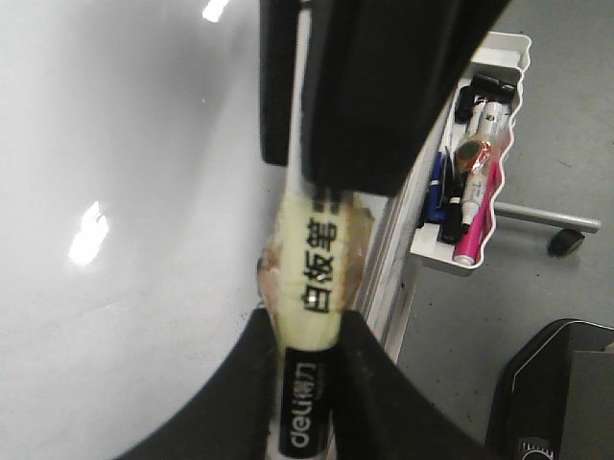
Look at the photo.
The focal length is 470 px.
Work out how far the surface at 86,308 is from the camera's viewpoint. It's roughly 6.1 inches from the lens.
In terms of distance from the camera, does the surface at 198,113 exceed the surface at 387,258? no
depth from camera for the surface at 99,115 That's 6.5 inches.
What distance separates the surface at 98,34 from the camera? Roughly 6.6 inches.
